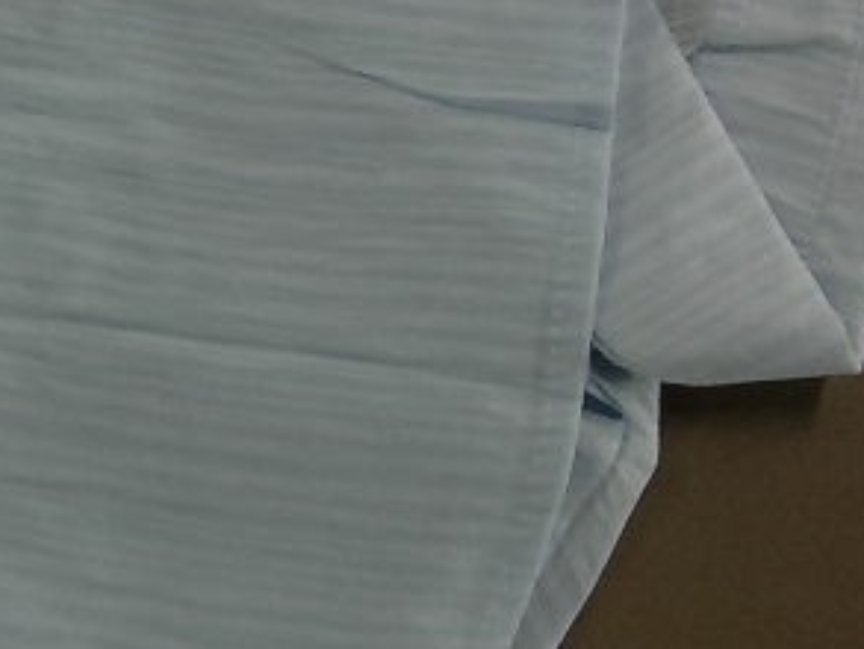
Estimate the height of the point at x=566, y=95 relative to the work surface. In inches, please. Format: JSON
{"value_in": 0.0}
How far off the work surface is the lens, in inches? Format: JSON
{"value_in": 10.9}
